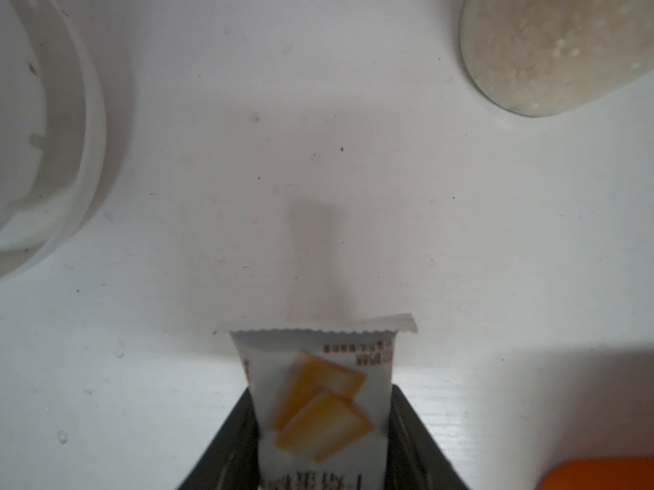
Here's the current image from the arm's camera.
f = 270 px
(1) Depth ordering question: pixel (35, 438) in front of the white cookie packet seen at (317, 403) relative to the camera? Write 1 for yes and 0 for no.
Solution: 0
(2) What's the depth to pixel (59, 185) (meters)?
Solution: It's roughly 0.099 meters from the lens.
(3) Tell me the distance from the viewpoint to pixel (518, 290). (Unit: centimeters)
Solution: I'd estimate 11.3 centimeters.
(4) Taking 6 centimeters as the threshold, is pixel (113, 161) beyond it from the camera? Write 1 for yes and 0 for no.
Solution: 1
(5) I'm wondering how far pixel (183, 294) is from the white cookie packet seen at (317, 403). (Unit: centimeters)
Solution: They're about 7.8 centimeters apart.
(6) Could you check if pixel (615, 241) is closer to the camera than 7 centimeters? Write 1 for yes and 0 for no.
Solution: 0
